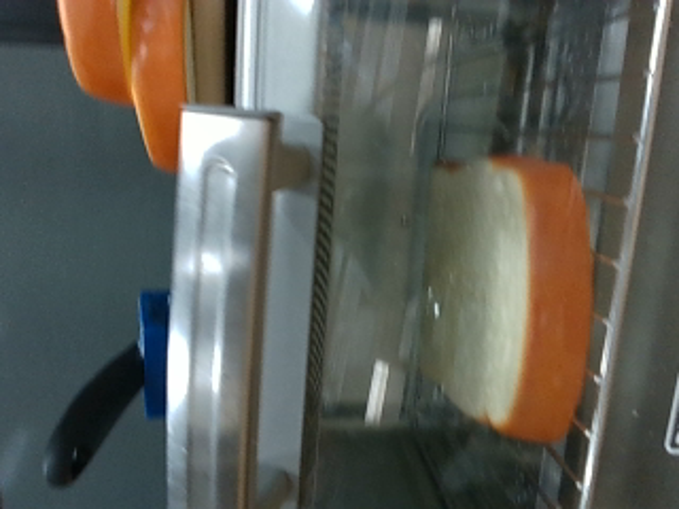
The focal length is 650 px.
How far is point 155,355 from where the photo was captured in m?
0.294

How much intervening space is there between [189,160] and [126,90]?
0.111 m

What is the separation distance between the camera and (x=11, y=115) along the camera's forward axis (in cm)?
52.2

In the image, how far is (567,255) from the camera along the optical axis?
20.0cm

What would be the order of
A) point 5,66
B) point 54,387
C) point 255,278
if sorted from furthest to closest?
point 54,387 > point 5,66 > point 255,278

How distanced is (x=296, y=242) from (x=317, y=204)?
13mm

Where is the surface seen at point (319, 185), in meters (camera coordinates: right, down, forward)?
(-0.009, -0.020, 0.189)

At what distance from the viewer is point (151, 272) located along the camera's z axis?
577 mm

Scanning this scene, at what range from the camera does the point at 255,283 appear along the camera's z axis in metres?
0.148

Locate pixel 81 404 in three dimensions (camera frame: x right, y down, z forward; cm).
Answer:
(-10.9, 6.1, 26.6)

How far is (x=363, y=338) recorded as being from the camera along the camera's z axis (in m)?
0.415

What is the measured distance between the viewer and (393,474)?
1.237ft

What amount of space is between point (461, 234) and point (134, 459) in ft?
1.703

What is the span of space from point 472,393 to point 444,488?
0.479 ft

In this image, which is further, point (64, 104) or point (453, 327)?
point (64, 104)

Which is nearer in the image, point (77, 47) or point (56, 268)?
point (77, 47)

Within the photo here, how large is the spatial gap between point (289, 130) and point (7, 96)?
42.8 centimetres

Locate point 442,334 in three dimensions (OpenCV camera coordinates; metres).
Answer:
(0.040, 0.035, 0.282)

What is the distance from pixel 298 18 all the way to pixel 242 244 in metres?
0.075

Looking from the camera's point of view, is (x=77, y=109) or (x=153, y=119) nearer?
(x=153, y=119)

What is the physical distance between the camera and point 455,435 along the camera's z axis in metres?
0.416

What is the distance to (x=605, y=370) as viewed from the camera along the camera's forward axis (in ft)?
0.654

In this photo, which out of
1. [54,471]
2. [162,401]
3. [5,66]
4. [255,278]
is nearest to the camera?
[255,278]
